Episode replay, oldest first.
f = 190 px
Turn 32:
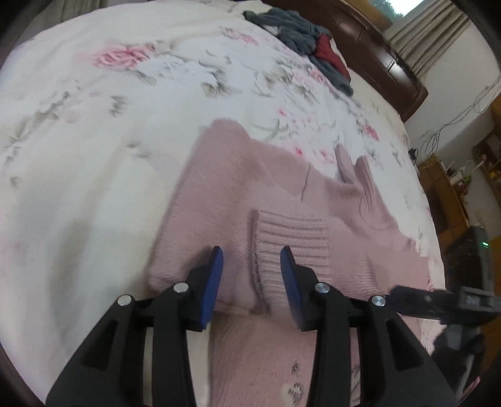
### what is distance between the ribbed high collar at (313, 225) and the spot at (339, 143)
272 millimeters

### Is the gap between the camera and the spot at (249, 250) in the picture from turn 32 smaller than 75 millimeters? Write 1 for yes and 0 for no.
0

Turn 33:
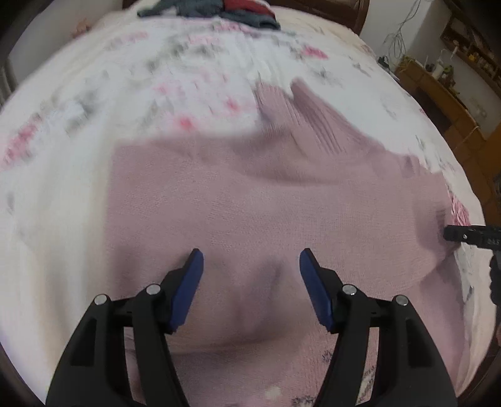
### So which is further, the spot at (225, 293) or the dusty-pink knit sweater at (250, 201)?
the dusty-pink knit sweater at (250, 201)

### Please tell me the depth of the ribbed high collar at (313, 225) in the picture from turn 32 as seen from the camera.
165 millimeters

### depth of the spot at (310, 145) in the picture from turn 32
291 millimeters

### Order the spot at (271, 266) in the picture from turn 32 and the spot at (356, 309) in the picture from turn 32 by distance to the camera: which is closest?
the spot at (356, 309) in the picture from turn 32

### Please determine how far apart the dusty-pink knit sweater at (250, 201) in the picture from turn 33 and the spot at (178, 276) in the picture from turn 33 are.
85 millimeters

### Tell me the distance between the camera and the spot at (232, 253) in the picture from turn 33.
130 millimeters

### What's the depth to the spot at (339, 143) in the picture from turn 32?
355 millimeters

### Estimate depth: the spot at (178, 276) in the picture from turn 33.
85 millimeters

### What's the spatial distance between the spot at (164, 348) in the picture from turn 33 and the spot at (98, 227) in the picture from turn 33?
112 millimeters

